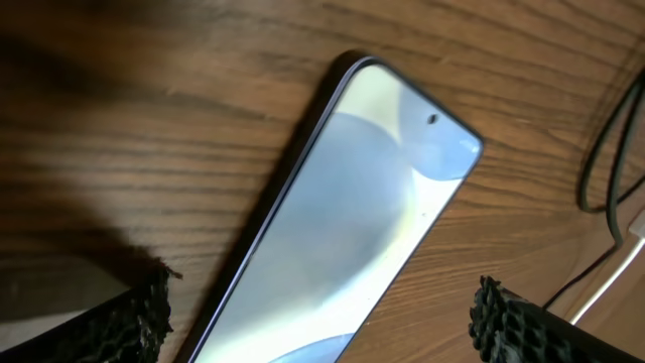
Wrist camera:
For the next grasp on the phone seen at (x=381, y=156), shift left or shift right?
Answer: right
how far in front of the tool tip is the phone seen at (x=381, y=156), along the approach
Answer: 1.1 inches
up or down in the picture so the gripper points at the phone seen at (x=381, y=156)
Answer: up
